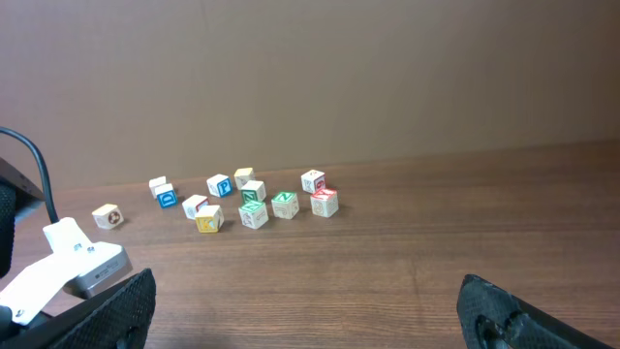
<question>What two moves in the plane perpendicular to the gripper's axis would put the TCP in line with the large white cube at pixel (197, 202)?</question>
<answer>You'd move 179 mm to the left and 179 mm down.</answer>
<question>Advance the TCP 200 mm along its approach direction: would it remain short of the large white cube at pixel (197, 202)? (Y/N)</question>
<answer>Y</answer>
